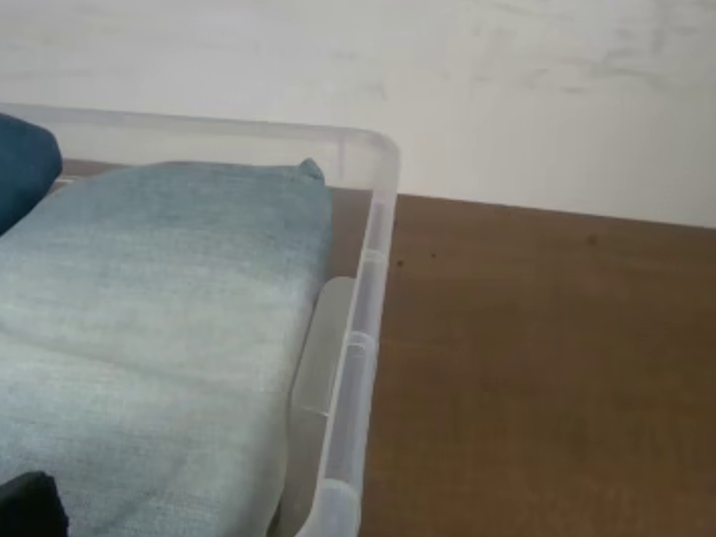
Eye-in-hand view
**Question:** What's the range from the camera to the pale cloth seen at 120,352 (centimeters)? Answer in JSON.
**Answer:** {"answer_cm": 23.2}

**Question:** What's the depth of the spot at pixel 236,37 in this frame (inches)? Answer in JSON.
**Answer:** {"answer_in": 23.5}

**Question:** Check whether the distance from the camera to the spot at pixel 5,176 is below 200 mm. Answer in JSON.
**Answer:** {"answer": false}

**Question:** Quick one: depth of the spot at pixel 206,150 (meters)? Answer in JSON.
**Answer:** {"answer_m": 0.369}

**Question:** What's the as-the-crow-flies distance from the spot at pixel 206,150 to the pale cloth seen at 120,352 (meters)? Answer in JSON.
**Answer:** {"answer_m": 0.167}

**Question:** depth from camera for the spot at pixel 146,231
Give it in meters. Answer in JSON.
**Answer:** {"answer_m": 0.286}

